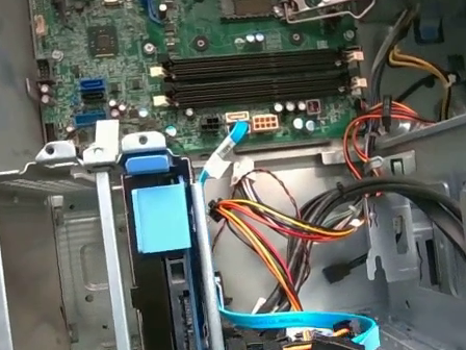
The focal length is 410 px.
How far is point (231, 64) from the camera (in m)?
0.308
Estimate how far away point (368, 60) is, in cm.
33.5
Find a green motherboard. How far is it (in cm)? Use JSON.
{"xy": [111, 33], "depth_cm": 30.1}
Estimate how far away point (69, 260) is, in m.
0.308
